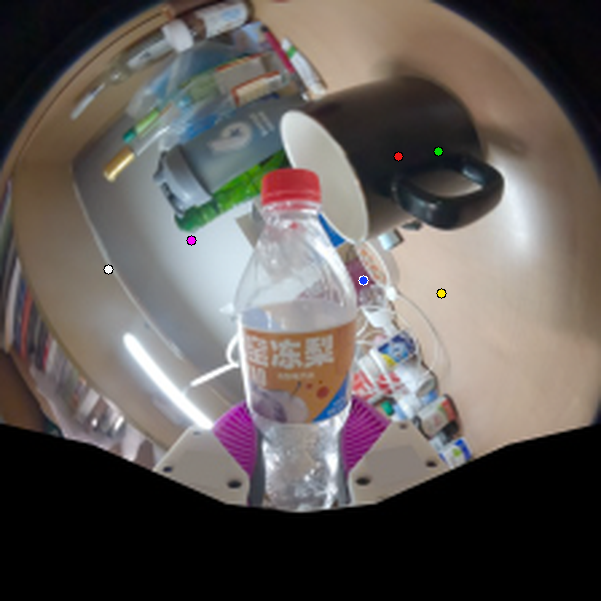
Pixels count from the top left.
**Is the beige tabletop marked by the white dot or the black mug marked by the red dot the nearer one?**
the black mug

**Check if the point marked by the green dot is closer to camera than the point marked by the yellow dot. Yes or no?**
yes

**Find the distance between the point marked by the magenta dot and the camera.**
I'd estimate 537 millimeters.

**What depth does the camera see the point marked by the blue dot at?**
Somewhere near 442 millimeters.

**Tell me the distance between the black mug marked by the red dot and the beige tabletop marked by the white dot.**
Looks like 604 millimeters.

